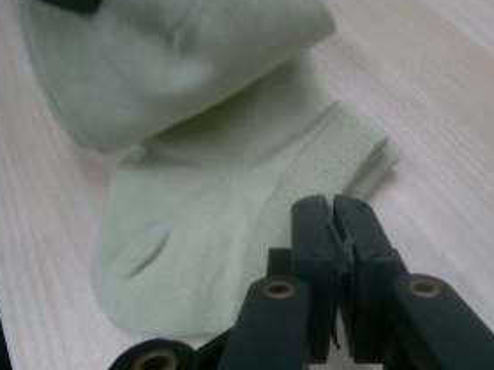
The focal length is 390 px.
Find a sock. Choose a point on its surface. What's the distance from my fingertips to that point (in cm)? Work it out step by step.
Where the fingertips would meet: at (322, 223), depth ≈ 11.2 cm
Sock: at (210, 180), depth ≈ 12.3 cm
Ahead = object depth - fingertip depth = 12.3 - 11.2 = 1.1 cm
Right of the fingertips ≈ -3.5 cm
Down from the fingertips ≈ -1.3 cm
Straight-line distance = sqrt(ahead^2 + right^2 + down^2) = sqrt(1.1^2 + (-3.5)^2 + (-1.3)^2) = 3.9 cm
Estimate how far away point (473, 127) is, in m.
0.129
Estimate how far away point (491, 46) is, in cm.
14.1
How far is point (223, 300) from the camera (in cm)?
10.1
